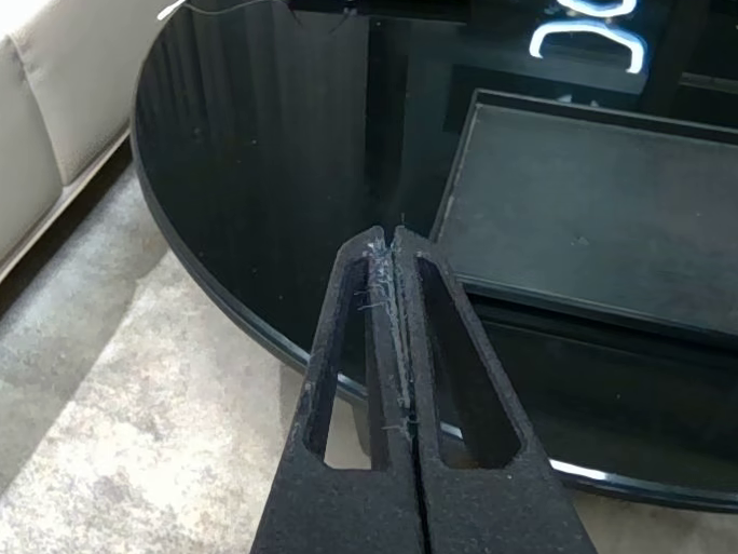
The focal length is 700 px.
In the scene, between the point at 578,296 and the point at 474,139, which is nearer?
the point at 578,296

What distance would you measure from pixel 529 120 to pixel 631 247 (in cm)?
17.5

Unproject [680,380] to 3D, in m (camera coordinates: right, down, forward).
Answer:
(0.195, 0.066, 0.456)

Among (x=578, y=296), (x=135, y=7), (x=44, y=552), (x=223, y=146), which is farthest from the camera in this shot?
(x=135, y=7)

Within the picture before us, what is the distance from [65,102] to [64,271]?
0.275m

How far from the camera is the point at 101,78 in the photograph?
106.9 cm

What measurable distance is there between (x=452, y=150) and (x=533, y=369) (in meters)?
0.248

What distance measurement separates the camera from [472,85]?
713mm

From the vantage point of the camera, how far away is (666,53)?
767 millimetres

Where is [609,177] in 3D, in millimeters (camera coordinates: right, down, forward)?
(196, -81, 596)

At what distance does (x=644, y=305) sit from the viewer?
1.629ft

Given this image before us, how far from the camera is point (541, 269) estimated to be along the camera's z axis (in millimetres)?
518

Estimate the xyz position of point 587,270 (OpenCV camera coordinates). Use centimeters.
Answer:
(15.6, -0.4, 51.9)

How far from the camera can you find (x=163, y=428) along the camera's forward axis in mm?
914

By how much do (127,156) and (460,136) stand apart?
877mm

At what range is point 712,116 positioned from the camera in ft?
2.238

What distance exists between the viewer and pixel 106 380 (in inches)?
38.02

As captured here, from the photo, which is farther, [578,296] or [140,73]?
[140,73]

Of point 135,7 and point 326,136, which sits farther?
point 135,7

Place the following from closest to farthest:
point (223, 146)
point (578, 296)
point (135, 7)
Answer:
point (578, 296) < point (223, 146) < point (135, 7)

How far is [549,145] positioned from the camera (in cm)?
62.6

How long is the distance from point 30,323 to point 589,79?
83.8 cm

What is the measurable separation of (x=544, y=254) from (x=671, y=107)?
26.8 cm
